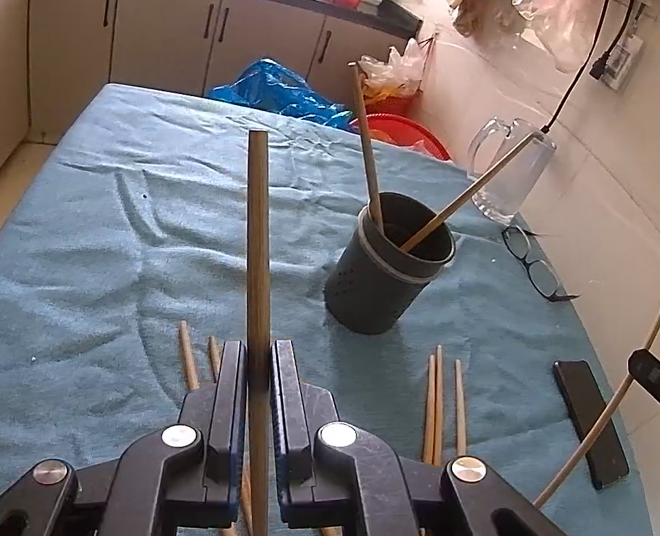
Which is nearer in depth, the long tan chopstick at 257,254 or the dark grey cylindrical holder at 388,271? Use a full sentence.
Answer:
Looking at the long tan chopstick at 257,254 and the dark grey cylindrical holder at 388,271, the camera sits closer to the long tan chopstick.
How far into the scene is the blue towelling tablecloth at 99,281, counting from the camera? Use a full sentence.
Answer:
The blue towelling tablecloth at 99,281 is at a depth of 29.7 centimetres.
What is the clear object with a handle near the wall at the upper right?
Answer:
A clear pitcher
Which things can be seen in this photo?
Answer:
A gripper, several wooden sticks, a dark holder, a clear pitcher, glasses, a phone, plastic bags and a blue cloth are in view.
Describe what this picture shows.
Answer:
A black two-jawed gripper holds a wooden stick upright over a blue-covered table, with a dark holder containing two more sticks nearby.
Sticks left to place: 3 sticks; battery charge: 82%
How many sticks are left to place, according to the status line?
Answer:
3 sticks
